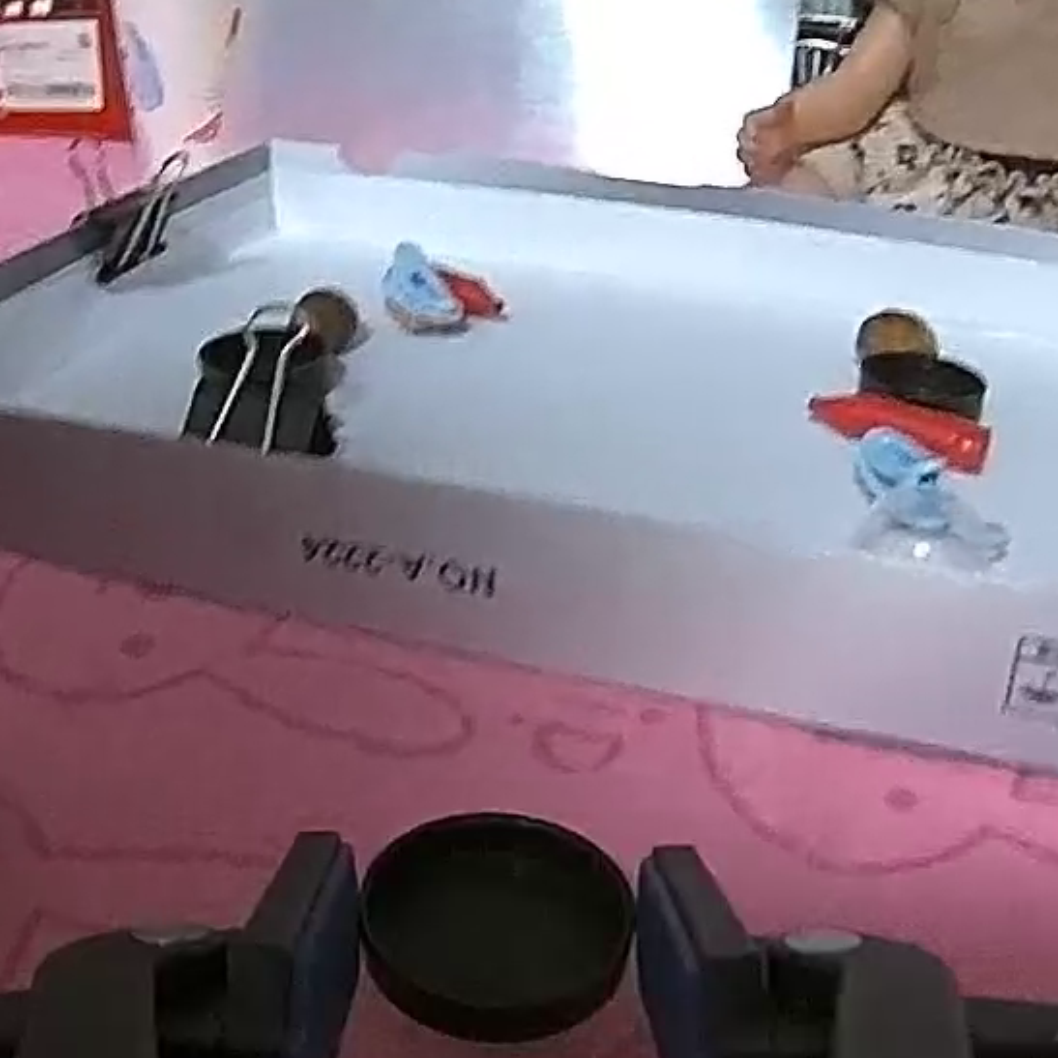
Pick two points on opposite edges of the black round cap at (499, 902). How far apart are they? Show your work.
Actual size ≈ 2.7 cm
Endpoints: (499, 815), (499, 1045)
Size in pixels = 1045 - 815 = 230 px
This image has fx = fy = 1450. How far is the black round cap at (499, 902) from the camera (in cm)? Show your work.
Depth = focal length · actual size / size in pixels = 1450 · 2.7 / 230 = 17.0 cm
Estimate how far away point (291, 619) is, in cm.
27.5
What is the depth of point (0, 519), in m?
0.29
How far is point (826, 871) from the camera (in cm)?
21.6
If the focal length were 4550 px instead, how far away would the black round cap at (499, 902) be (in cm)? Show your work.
Depth = focal length · actual size / size in pixels = 4550 · 2.7 / 230 = 53.4 cm
